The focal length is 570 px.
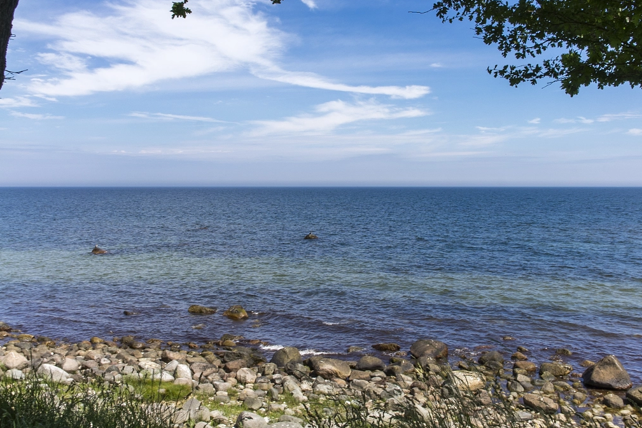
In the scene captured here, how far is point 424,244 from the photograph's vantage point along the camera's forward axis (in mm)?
39635

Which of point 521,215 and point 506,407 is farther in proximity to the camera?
point 521,215

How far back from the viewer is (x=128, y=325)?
59.3ft

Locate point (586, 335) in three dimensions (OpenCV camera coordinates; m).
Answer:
(8.02, 3.63, 16.64)

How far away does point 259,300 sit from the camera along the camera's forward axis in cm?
2144

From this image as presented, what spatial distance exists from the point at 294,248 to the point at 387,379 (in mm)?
25050

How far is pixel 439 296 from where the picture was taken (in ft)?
71.2

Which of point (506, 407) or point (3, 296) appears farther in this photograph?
point (3, 296)

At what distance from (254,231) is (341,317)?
105 ft

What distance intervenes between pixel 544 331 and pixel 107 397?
15.0 metres

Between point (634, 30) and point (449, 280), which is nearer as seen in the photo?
point (634, 30)

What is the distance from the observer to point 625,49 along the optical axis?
16.0 ft

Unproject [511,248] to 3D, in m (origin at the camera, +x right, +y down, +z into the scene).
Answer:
(12.58, 2.21, 36.55)

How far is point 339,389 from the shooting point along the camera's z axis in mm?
11397

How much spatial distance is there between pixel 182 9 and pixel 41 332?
1342 centimetres

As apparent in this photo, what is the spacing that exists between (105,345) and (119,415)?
1190 centimetres

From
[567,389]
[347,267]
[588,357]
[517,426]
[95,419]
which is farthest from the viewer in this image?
[347,267]

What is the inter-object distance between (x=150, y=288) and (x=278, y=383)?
1352 cm

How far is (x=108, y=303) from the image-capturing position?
2125 cm

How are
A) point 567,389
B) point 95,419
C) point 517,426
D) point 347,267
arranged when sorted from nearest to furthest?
point 517,426 → point 95,419 → point 567,389 → point 347,267

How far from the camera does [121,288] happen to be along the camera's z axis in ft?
78.0

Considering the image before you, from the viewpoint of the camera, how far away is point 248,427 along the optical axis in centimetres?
809

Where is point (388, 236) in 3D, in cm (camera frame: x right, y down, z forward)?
(563, 179, 4582)
